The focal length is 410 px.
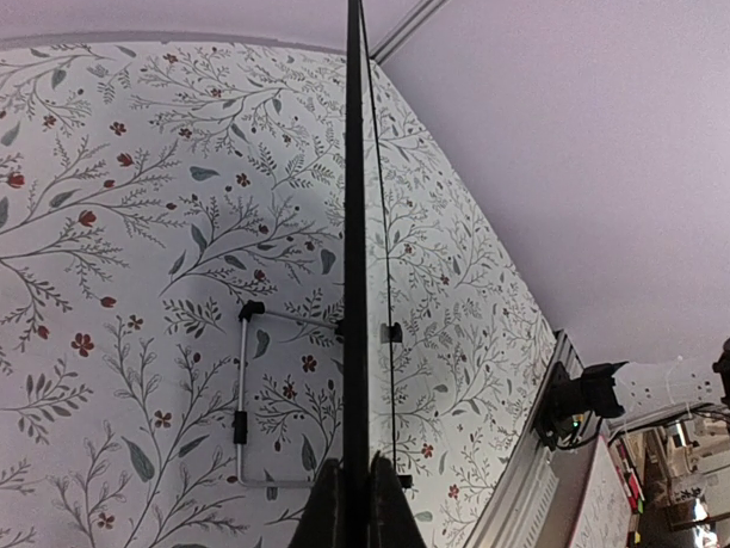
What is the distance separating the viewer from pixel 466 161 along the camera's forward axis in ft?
2.65

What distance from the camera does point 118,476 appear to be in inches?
8.50

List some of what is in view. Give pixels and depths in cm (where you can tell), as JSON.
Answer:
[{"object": "wire stand", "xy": [242, 394]}, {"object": "whiteboard", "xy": [356, 226], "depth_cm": 11.2}]

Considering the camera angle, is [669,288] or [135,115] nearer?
[135,115]

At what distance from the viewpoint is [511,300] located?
2.269 feet

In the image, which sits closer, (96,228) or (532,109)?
(96,228)

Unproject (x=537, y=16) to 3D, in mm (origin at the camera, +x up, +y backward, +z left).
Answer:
(487, -619, -331)

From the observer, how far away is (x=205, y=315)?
0.32m

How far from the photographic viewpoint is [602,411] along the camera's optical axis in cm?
52.4

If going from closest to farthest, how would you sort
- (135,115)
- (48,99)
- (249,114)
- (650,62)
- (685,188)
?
(48,99)
(135,115)
(249,114)
(650,62)
(685,188)

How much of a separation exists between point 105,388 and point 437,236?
493 millimetres

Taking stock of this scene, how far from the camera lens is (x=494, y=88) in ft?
2.37

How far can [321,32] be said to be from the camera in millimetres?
640

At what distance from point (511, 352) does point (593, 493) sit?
1.167ft

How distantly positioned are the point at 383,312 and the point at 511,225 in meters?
0.46

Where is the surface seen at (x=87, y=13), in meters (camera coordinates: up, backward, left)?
(0.302, -0.327, 0.321)

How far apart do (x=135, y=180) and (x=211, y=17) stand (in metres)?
0.31

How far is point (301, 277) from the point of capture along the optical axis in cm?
40.2
